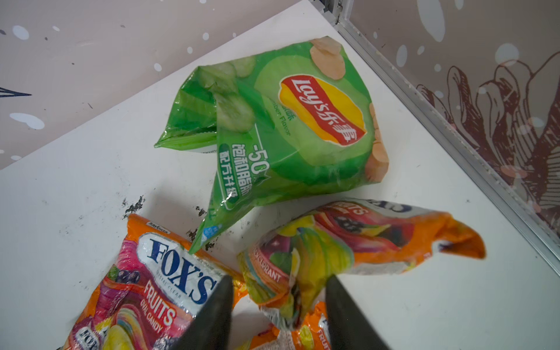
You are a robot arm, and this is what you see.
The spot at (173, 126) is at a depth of 14.8 cm.
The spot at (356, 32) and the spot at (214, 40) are 23.2 cm apart.
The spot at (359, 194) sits 21.1 cm from the camera.
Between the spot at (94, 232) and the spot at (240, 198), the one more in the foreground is the spot at (240, 198).
